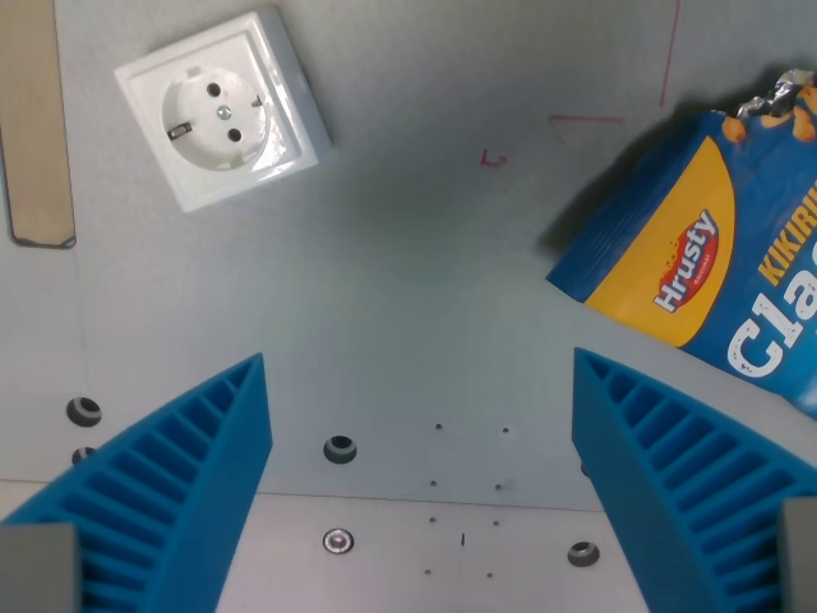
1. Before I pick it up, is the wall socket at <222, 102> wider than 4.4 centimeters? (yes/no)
yes
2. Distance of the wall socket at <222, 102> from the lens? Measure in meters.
0.36 meters
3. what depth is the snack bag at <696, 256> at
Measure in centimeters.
38 centimeters
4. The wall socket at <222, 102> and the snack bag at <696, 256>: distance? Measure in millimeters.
237 millimeters
